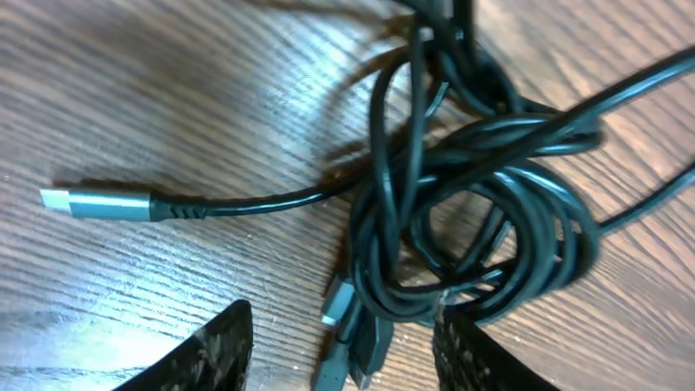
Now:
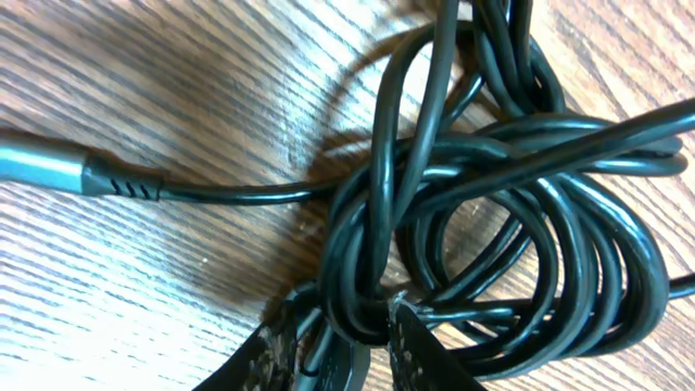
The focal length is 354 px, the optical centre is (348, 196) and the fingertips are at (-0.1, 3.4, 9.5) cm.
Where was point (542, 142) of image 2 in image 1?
[498, 140]
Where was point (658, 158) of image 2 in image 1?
[585, 138]
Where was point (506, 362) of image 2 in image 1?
[495, 308]
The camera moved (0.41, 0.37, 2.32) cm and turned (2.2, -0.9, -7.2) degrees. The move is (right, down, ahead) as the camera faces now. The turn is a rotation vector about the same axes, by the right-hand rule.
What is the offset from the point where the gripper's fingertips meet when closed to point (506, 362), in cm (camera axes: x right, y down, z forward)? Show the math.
In image 1: (495, 308)
Lens distortion: small
With the camera's turn undone = (495, 308) rotated by (-2.2, 0.9, 7.2) degrees = (487, 342)
Disparity in y = 342 − 362 = -20 px
Pixels from centre = 342 − 196 = 146 px
Depth = (focal length × move down − pixels from centre × move ahead) / disparity = (354 × 0.37 − 146 × 2.32) / (-20) = (130.98 − 338.72) / (-20) = -207.74 / (-20) = 10.4 cm
Right of the camera = (x − centre x) × depth / focal length = (506 − 348) × 10.4 / 354 = 4.6 cm
Down from the camera = (y − centre y) × depth / focal length = (362 − 196) × 10.4 / 354 = 4.9 cm
From the fingertips = (right, down, depth) − fingertips = (4.6, 4.9, 10.4) − (-0.1, 3.4, 9.5) = (4.7, 1.5, 0.9) cm
Would closing now pinch that exact spot? maybe
